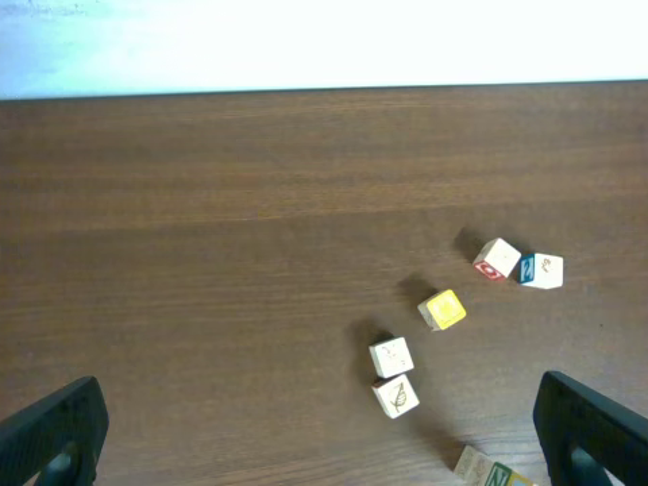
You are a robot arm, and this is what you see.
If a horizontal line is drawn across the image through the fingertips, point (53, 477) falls below it.
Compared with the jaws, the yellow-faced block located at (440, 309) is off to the right.
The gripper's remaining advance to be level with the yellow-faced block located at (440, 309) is 289 mm.
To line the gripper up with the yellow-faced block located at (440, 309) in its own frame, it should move 114 mm right and 176 mm down.
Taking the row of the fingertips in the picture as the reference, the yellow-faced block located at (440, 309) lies above it.
